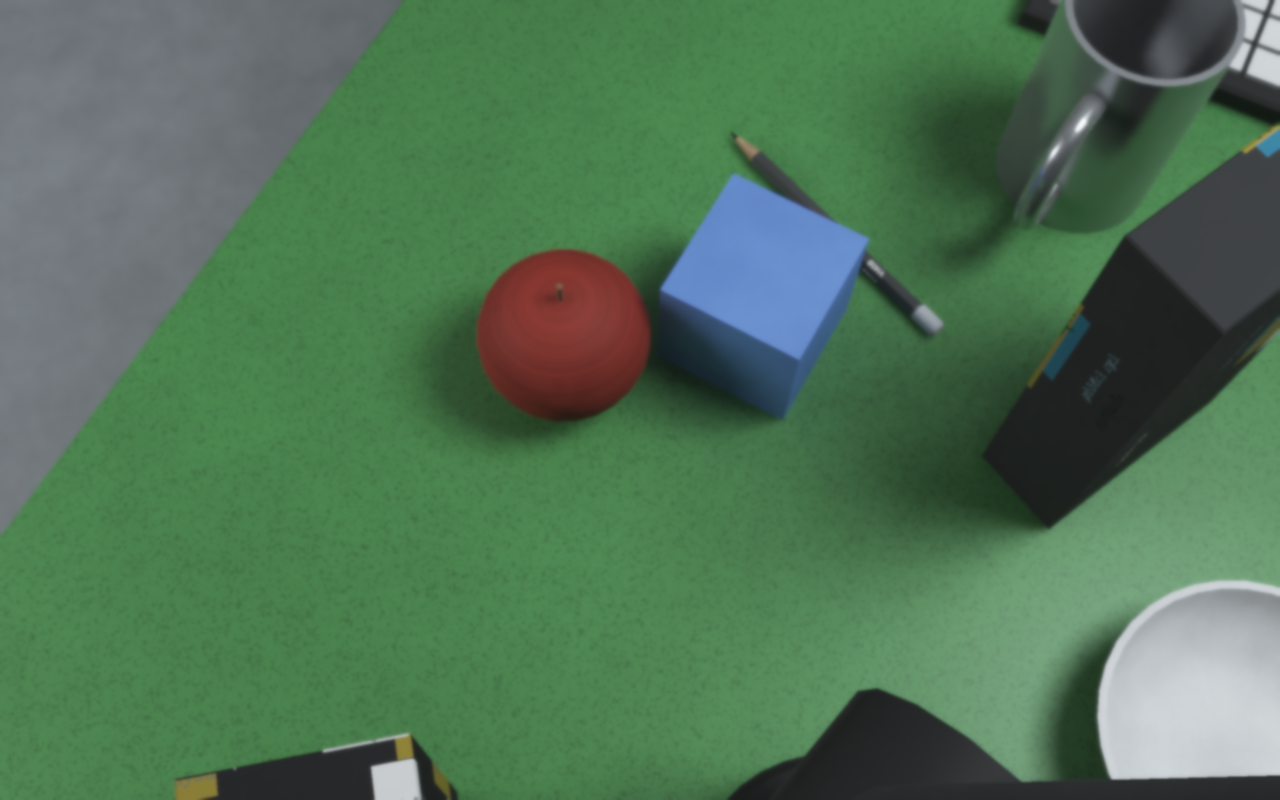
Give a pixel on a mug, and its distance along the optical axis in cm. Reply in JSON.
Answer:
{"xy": [1111, 106], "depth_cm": 54.8}

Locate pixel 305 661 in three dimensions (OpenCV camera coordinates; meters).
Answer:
(-0.131, 0.103, 0.553)

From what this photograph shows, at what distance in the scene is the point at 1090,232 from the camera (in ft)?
2.069

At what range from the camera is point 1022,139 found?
0.607 m

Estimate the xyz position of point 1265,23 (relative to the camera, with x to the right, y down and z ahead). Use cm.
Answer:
(29.3, -17.6, 66.1)

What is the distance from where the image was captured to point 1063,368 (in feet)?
1.615

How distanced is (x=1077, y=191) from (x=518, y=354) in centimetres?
25.1

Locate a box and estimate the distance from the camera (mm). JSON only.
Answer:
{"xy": [1151, 337], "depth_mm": 438}

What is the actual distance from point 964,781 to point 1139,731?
18.1cm

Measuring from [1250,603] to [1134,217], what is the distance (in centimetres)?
18.6

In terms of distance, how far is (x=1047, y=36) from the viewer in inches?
22.43

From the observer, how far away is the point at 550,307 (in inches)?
21.34

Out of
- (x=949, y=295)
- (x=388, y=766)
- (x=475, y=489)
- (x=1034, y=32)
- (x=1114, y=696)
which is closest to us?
(x=388, y=766)

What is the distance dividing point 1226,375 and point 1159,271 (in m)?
0.143

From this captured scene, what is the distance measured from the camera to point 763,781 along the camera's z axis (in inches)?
19.77

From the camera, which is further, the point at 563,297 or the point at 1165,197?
the point at 1165,197

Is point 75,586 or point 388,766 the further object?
point 75,586

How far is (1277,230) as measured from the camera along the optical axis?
1.377ft

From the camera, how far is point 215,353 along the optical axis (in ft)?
1.983
